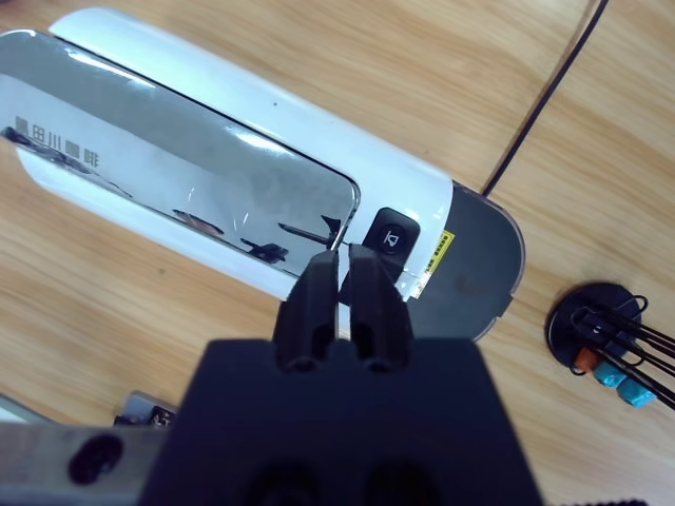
### Is the spot at pixel [480, 271] nearer than 30 cm to the camera or not? (yes/no)
Yes

### Find the distance between the spot at pixel [545, 368] and the black button at [389, 235]. Roughly is fine. Answer in a sentence.
distance from the spot at pixel [545, 368] to the black button at [389, 235] is roughly 37 cm

### Depth to the black button at [389, 235], please. Roughly is fine. Answer in a sentence.
The camera is separated from the black button at [389, 235] by 13 cm.

### Distance from camera: which is greater, the spot at pixel [430, 281] or the spot at pixel [579, 443]? Answer in a sentence.
Of the spot at pixel [430, 281] and the spot at pixel [579, 443], the camera is farther from the spot at pixel [579, 443].

### Which is farther away in this picture, the spot at pixel [212, 101] or the spot at pixel [168, 343]? Answer in a sentence.
Comparing the spot at pixel [212, 101] with the spot at pixel [168, 343], the object at greater depth is the spot at pixel [168, 343].

### Determine whether the spot at pixel [13, 242] is positioned at a distance of less than 80 cm from the camera. (yes/no)
Yes

